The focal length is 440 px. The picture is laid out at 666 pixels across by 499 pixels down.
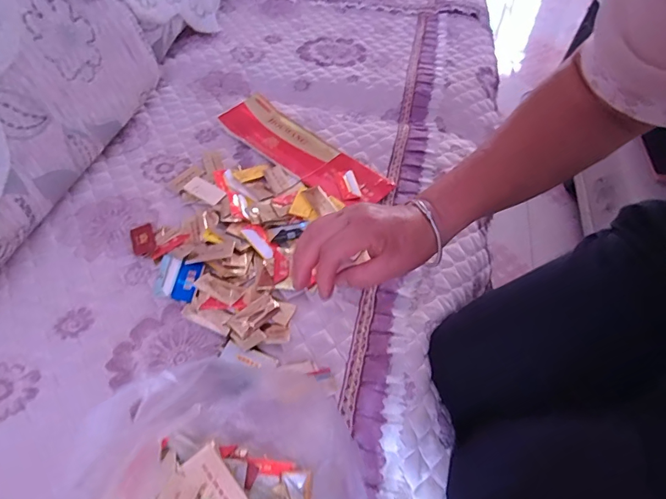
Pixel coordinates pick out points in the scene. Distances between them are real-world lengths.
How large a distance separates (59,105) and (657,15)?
21.98 inches

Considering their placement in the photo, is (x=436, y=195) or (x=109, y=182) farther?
(x=109, y=182)

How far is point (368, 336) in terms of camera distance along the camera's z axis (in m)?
0.450

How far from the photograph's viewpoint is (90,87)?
1.748 feet

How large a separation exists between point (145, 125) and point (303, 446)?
517mm

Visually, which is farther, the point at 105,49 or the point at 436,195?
the point at 105,49

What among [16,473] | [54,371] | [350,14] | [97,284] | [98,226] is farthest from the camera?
[350,14]

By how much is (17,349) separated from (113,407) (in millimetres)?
207

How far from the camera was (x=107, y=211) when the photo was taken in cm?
53.7

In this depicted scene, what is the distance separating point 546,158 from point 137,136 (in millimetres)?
538

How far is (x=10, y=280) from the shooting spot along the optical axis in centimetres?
45.9

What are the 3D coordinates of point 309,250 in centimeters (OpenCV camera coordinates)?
(-2.0, 0.1, 37.1)

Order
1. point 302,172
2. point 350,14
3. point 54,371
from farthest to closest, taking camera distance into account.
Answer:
1. point 350,14
2. point 302,172
3. point 54,371

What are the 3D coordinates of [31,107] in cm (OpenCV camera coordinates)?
(-32.4, -15.2, 45.7)

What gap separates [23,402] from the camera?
0.388 metres

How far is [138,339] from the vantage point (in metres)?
0.436

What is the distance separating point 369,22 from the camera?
0.926m

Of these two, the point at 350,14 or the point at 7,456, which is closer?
the point at 7,456

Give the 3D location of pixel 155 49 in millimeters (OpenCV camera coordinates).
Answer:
(-289, -325, 698)

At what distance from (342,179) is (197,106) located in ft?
0.926

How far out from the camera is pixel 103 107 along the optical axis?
55.2cm

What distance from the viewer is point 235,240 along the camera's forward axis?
0.501 meters

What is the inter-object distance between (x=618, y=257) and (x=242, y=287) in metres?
0.382
